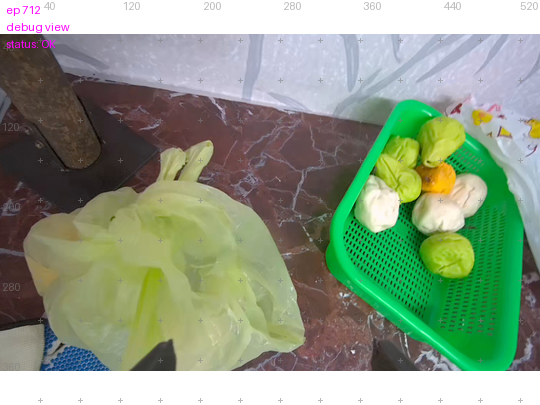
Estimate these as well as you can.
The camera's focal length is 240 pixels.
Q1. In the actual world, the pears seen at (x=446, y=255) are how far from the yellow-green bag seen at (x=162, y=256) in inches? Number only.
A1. 16.0

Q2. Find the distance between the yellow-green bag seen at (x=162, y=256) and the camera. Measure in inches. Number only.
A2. 5.6

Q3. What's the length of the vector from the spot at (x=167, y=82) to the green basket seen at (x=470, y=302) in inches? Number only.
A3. 23.7

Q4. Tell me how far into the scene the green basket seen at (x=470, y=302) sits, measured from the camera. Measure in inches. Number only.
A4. 13.5

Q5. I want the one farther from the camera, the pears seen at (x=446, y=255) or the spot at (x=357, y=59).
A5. spot at (x=357, y=59)

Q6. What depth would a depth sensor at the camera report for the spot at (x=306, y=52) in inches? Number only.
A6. 17.4

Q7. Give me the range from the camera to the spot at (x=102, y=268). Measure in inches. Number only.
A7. 5.6

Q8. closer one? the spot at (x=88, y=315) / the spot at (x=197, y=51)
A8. spot at (x=88, y=315)

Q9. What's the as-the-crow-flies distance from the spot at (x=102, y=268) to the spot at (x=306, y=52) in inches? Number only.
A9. 17.5

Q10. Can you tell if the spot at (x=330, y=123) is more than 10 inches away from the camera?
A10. yes

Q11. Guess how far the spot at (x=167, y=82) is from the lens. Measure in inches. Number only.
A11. 17.8

